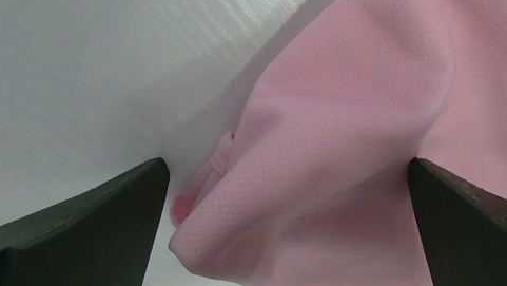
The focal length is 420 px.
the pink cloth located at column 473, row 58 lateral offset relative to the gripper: right 59 mm
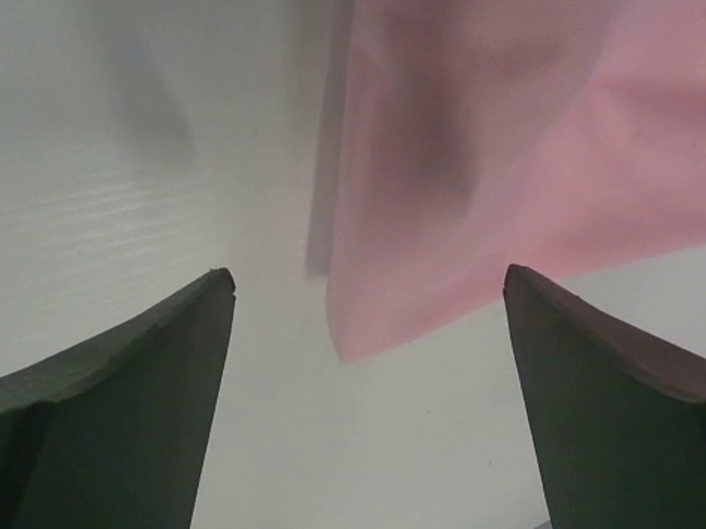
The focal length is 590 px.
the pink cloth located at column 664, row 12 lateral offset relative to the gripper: right 97 mm
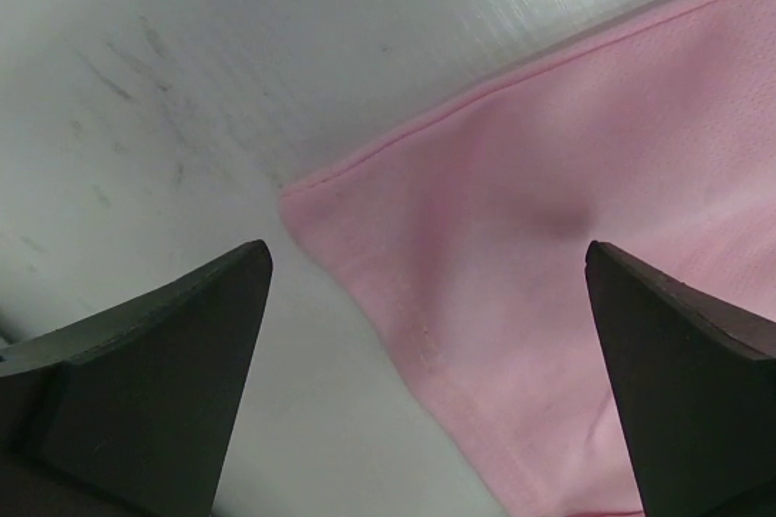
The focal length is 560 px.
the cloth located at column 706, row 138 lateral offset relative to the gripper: right 71 mm
